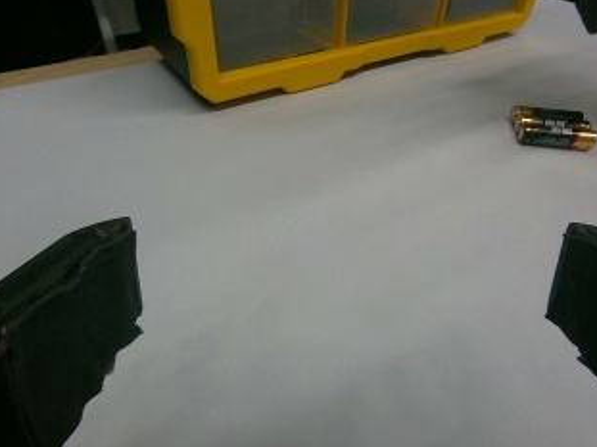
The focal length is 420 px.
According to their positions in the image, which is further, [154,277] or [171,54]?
[171,54]

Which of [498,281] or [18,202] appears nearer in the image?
[498,281]

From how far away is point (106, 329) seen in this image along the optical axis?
0.080 m

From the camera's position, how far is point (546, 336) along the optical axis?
0.181m

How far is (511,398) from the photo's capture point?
16.0cm

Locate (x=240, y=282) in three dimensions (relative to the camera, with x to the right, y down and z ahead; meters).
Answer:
(-0.028, 0.029, 0.202)

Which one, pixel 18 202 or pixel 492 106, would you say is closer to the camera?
pixel 18 202

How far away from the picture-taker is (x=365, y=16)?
0.364 m

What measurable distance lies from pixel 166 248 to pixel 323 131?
0.492 feet

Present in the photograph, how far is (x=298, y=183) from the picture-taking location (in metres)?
0.262

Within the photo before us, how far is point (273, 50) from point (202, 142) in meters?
0.103

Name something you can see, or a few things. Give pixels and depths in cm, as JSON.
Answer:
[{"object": "batteries", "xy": [553, 125], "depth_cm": 29.2}]

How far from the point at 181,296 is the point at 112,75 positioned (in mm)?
274

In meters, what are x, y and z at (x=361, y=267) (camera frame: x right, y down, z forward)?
(0.032, 0.022, 0.211)

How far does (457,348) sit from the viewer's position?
0.177 metres

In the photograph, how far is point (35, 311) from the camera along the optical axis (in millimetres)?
62

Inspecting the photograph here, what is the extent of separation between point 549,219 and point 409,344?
12.8 cm

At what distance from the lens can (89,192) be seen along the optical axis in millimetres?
253
